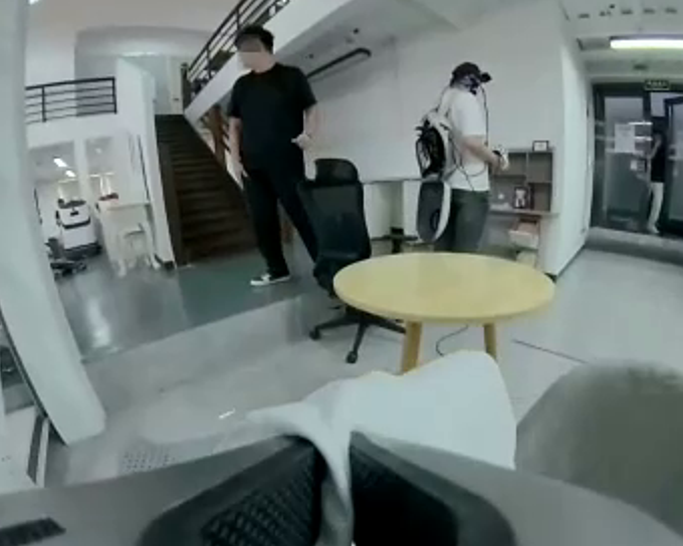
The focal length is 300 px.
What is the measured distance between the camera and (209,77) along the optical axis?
5138 millimetres

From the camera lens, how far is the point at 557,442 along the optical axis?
0.274 metres

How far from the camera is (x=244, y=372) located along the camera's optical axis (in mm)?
1637

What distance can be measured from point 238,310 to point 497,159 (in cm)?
193.2

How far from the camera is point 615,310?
1.999m

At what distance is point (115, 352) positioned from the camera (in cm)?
131.9

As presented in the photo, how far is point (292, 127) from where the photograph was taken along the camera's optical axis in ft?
6.170

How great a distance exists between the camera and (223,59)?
15.592ft

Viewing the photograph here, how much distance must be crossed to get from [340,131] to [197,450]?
4345mm

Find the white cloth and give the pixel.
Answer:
[406,404]

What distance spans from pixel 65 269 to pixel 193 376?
3.623 metres

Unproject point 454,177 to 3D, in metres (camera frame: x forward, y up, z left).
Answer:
(1.881, 0.631, -0.740)

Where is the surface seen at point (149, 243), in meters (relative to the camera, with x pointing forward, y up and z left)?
(3.106, 0.353, 2.172)

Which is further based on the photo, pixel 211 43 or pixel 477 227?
pixel 211 43

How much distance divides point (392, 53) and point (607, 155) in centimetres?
359.4

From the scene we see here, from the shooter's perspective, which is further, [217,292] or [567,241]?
[567,241]

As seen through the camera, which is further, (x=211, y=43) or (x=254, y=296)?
(x=211, y=43)

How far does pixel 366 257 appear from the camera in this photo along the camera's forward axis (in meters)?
2.024
